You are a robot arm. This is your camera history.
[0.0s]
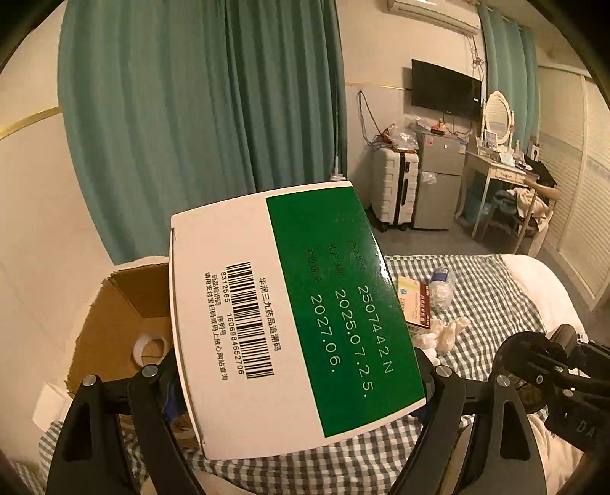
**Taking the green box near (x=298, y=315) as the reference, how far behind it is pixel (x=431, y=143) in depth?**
approx. 45.4 inches

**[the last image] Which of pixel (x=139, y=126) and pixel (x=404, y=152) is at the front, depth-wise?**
pixel (x=139, y=126)

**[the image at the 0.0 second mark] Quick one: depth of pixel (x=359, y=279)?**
approx. 2.8 inches

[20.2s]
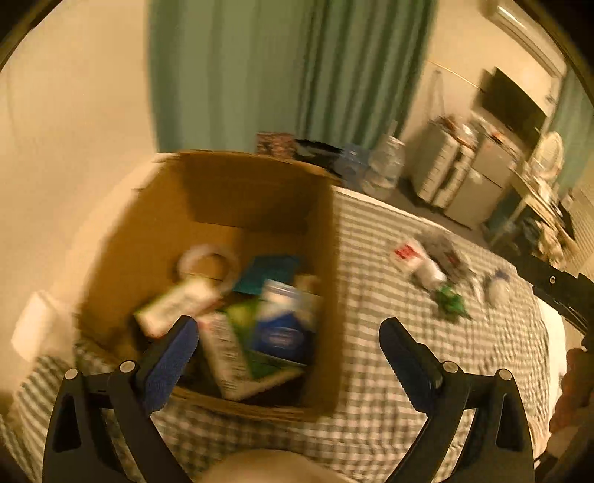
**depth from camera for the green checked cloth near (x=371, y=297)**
approx. 12.3 inches

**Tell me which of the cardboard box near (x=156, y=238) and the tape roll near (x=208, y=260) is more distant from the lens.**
the tape roll

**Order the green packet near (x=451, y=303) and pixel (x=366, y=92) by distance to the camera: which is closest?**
the green packet near (x=451, y=303)

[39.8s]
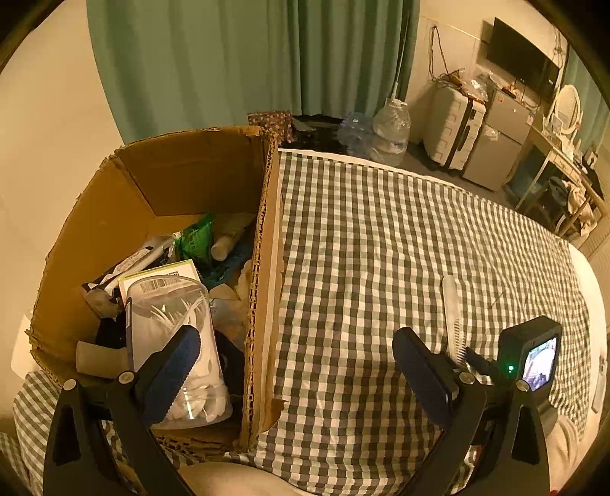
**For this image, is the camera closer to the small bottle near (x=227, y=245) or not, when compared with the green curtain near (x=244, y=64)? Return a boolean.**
true

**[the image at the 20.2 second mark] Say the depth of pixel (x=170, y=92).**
approx. 18.0 inches

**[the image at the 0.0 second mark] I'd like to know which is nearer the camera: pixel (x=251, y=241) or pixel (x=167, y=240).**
pixel (x=251, y=241)

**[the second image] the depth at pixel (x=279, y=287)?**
approx. 8.1 inches

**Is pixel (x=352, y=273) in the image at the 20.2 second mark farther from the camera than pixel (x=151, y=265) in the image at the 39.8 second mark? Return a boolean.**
true

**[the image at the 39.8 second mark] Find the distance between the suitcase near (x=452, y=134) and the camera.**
approx. 41.2 inches

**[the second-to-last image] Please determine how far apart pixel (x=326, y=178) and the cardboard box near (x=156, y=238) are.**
approx. 8.7 inches

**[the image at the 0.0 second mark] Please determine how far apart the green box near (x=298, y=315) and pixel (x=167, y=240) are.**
approx. 39.3 inches

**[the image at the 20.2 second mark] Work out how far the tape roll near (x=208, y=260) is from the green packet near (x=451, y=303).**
approx. 15.4 inches

